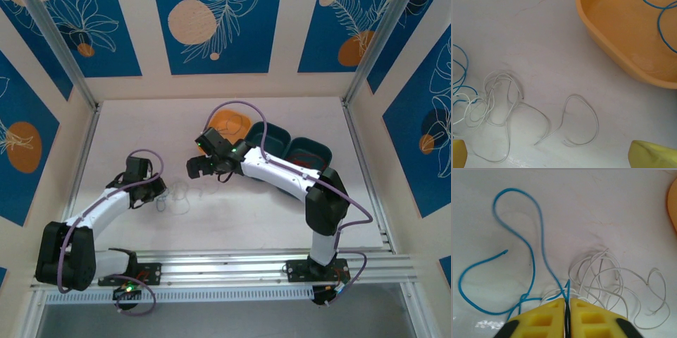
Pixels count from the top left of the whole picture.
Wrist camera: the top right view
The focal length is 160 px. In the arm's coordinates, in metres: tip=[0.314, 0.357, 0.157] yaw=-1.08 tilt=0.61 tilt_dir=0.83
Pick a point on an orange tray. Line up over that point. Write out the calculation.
Orange tray: at (609, 44)
Going straight down, the gripper lands at: (569, 124)
Error right in the picture ≈ 0.046 m
Error up in the picture ≈ 0.086 m
Picture right, in the arm's axes = (cos(yaw), sin(yaw)) = (cos(-1.08), sin(-1.08)) = (0.471, -0.882)
Picture up, in the arm's axes = (-sin(yaw), cos(yaw)) = (0.882, 0.471)
Move = error right · picture right + error up · picture up = 0.046 · (0.471, -0.882) + 0.086 · (0.882, 0.471) = (0.098, 0.000) m
Target = tip + move = (0.314, 0.357) + (0.098, 0.000) = (0.412, 0.357) m
Length of the move = √(0.098² + 0.000²) = 0.098 m
Lined up to begin with (within 0.02 m)? 0.098 ≥ 0.02, so no
